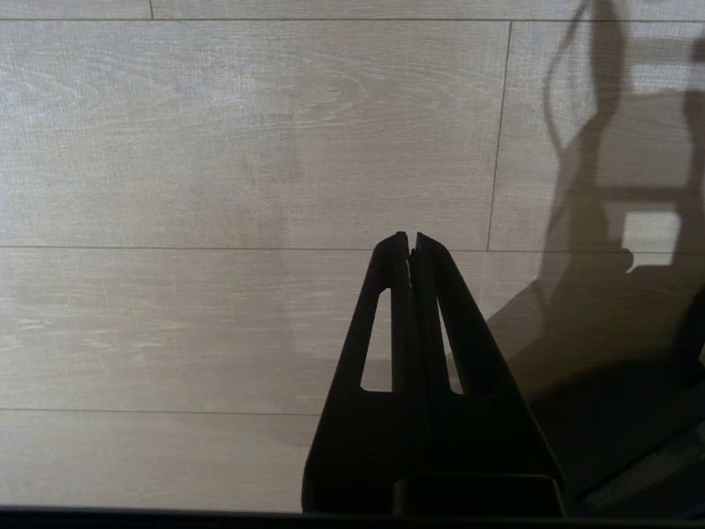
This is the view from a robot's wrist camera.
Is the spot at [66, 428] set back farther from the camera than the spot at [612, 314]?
yes
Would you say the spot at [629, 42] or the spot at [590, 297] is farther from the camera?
the spot at [590, 297]
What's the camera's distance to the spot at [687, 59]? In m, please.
0.375m
